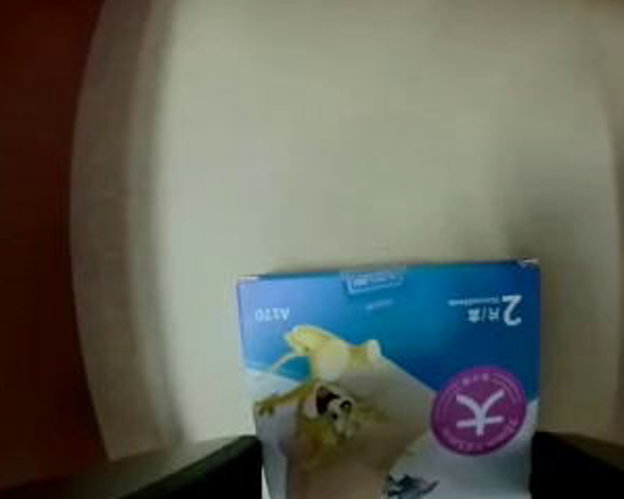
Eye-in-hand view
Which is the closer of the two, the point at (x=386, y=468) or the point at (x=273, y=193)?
the point at (x=386, y=468)

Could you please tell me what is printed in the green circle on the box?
The circle is actually purple rather than green, and it has a white symbol resembling an upside-down Y with crossbars, along with small text.

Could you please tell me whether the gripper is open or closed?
Open, with its jaws apart.

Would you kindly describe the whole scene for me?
A small cardboard box with cartoon artwork and printed text appears upside down at the bottom of the view, between two dark gripper fingers. It is on a plain, pale surface with a lighter border, and a dark reddish-brown area is visible along the left side. The image is a little blurry and dimly lit.

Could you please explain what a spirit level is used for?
A spirit level is used to check whether a surface is perfectly horizontal or vertical.

